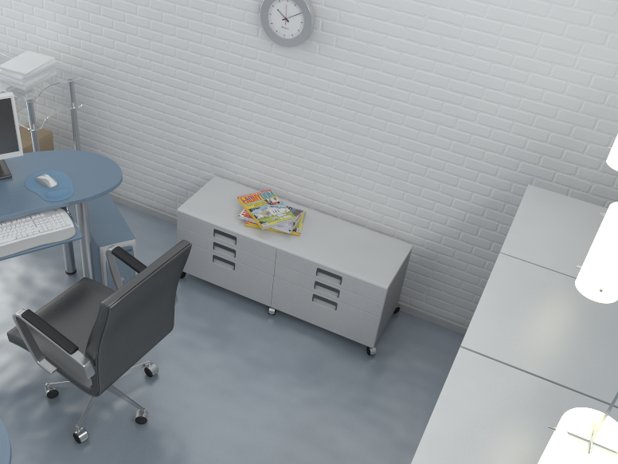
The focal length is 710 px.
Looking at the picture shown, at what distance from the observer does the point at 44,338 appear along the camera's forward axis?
9.91 feet

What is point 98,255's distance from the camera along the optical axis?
12.0ft

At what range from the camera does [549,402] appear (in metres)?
2.12

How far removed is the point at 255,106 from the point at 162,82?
0.60m

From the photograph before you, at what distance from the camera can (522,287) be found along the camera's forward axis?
2.55 meters

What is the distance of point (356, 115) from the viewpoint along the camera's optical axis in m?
3.62

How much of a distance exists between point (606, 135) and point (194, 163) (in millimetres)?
2265

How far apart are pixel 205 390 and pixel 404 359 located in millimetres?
1082

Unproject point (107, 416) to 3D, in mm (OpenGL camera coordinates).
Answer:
(-952, -869, -3267)

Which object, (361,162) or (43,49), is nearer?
(361,162)

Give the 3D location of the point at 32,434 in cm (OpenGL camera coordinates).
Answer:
(-126, -92, -314)

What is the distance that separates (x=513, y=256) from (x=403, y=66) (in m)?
1.16

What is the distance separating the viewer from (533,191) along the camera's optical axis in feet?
10.2

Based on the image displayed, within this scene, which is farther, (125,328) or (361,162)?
(361,162)

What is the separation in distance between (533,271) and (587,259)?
684 mm

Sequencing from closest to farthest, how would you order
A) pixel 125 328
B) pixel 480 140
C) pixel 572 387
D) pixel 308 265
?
pixel 572 387
pixel 125 328
pixel 480 140
pixel 308 265

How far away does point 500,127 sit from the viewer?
334 centimetres

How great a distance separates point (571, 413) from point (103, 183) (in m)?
2.71

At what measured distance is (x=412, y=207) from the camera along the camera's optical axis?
376 centimetres

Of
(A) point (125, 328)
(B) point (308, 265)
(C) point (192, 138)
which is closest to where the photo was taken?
(A) point (125, 328)

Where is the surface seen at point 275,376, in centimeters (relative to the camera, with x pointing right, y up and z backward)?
(-17, -74, -359)

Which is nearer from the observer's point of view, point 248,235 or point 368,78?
point 368,78

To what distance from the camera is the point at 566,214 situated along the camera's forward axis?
9.76ft
